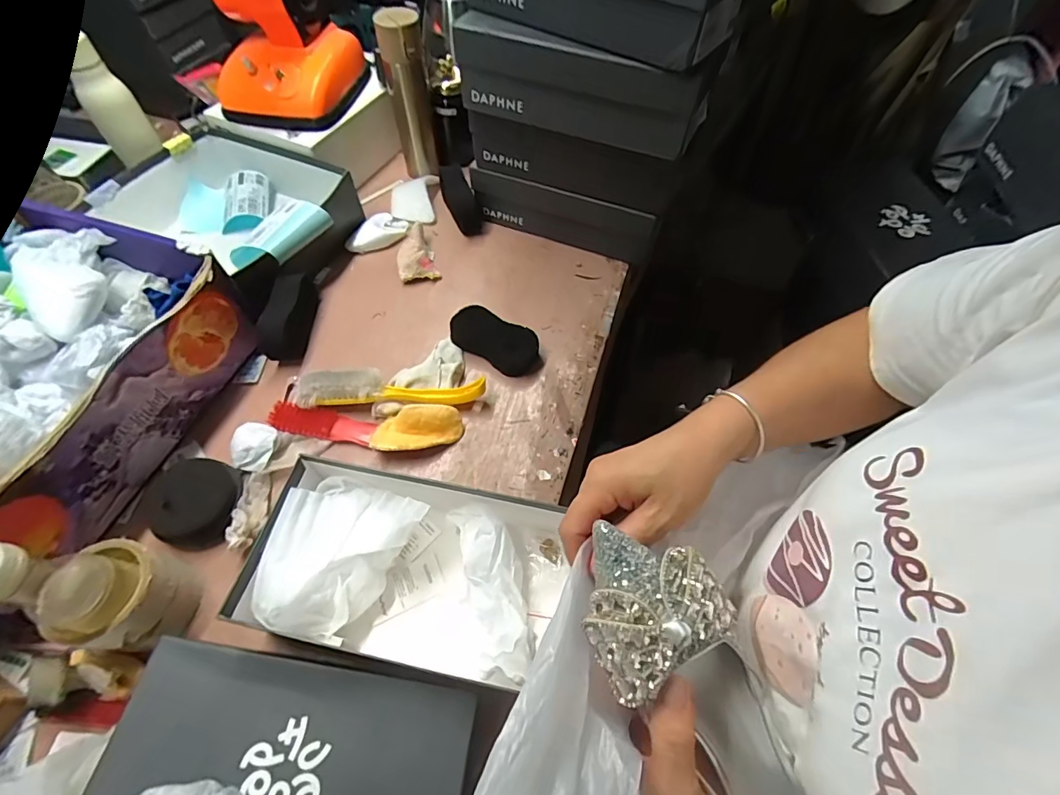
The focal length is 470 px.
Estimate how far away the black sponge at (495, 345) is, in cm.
64.3
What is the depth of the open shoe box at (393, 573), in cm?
45.9
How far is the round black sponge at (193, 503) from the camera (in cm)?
51.9
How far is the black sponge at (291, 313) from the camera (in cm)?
64.9
